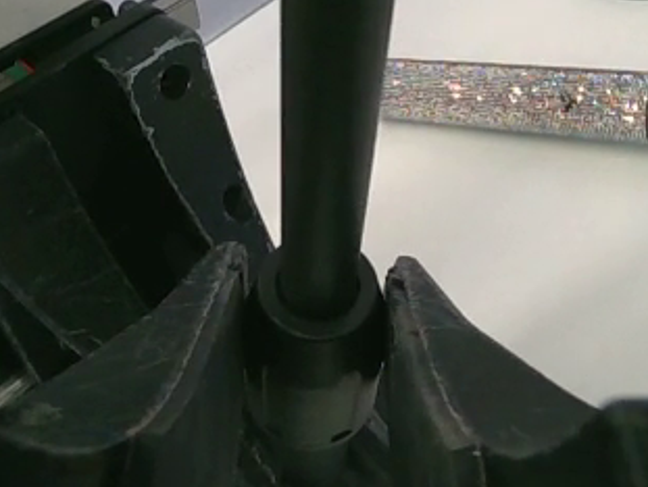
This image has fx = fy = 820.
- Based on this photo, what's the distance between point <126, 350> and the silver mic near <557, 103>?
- 38.3 centimetres.
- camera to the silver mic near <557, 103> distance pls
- 43.9 centimetres.
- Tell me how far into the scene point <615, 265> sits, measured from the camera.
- 41.2 centimetres.
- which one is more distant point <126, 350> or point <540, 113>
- Point <540, 113>.
